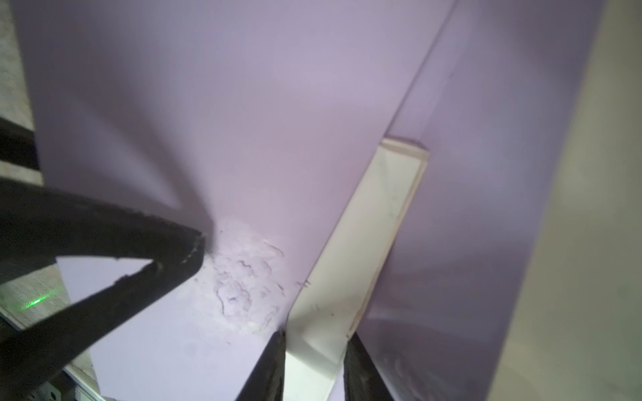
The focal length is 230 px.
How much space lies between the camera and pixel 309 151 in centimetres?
7.0

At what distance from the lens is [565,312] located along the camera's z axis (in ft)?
0.219

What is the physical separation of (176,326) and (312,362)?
72mm

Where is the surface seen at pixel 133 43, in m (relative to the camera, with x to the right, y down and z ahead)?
(-0.057, -0.052, 0.073)

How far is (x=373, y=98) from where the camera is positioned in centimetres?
6.1

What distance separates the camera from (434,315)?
0.078 metres

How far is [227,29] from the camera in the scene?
65mm

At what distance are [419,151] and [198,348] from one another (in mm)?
132

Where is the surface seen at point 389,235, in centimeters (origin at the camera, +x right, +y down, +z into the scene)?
(2.6, 0.6, 7.3)

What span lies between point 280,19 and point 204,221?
0.225ft

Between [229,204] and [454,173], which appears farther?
[229,204]

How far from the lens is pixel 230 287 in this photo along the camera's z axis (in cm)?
9.8

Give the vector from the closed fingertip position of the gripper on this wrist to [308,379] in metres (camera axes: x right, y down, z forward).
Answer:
(0.001, 0.020, 0.009)

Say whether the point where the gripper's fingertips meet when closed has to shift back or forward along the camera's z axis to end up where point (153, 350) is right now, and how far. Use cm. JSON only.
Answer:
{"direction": "forward", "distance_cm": 3.3}

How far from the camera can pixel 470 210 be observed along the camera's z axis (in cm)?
6.5

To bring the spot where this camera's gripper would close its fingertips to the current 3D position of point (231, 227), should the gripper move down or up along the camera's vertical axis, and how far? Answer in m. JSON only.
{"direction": "up", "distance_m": 0.046}

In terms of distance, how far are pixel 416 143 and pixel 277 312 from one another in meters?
0.079

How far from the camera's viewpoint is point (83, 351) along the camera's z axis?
0.208ft

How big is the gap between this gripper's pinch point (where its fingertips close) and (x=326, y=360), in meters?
0.012

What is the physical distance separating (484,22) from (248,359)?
0.460 ft

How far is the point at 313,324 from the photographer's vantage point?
0.093m

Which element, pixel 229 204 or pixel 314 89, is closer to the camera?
pixel 314 89

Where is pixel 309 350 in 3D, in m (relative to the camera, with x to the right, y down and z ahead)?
(0.000, 0.055, 0.098)
